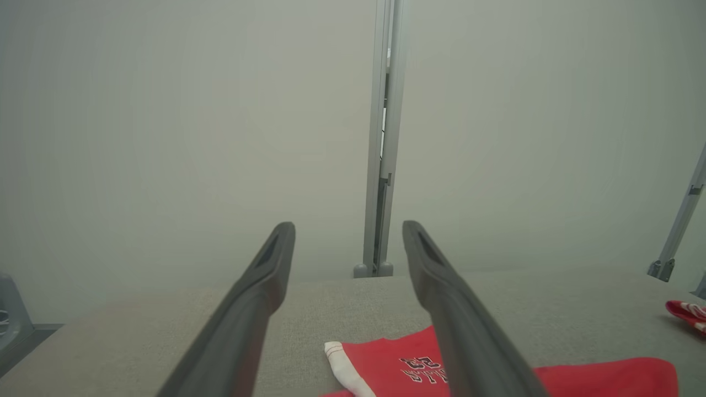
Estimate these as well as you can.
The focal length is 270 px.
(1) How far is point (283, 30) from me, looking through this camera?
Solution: 57.3 cm.
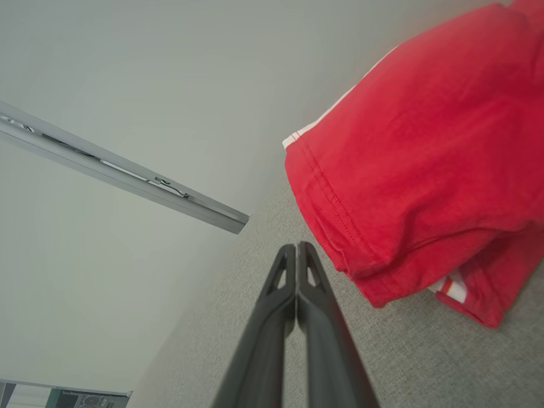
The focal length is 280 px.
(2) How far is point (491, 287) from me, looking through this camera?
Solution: 12.4 cm.
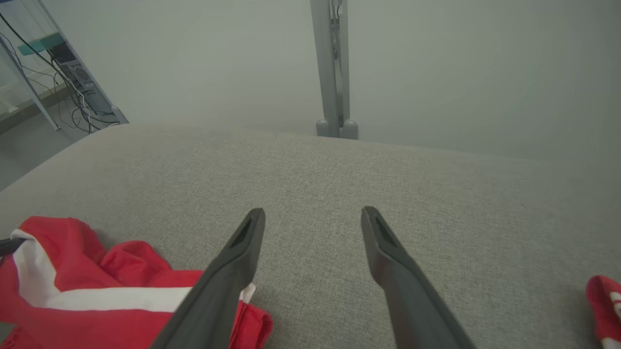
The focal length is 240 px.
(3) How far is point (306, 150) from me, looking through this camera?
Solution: 35.2 cm.
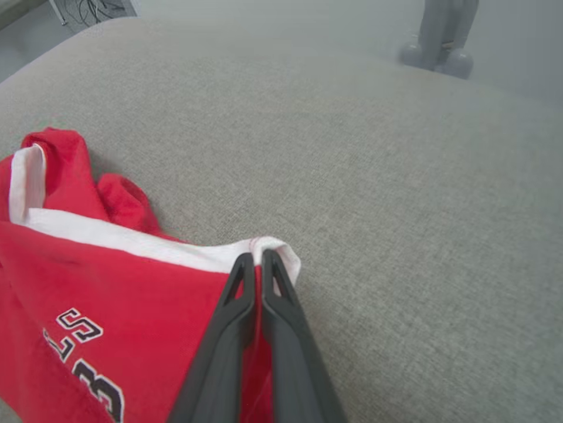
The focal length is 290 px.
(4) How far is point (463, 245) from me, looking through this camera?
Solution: 16.1 cm.
